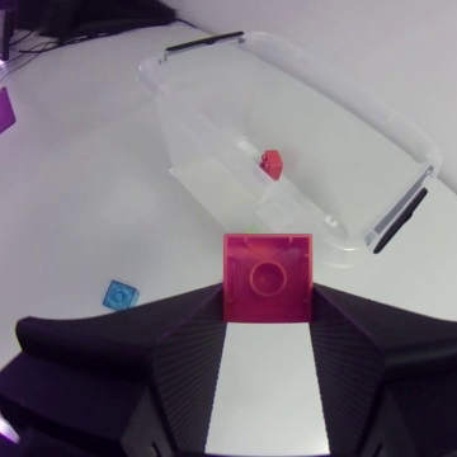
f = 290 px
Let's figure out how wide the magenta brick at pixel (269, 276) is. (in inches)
approx. 1.2 inches

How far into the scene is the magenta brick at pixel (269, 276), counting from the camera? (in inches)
approx. 4.0 inches

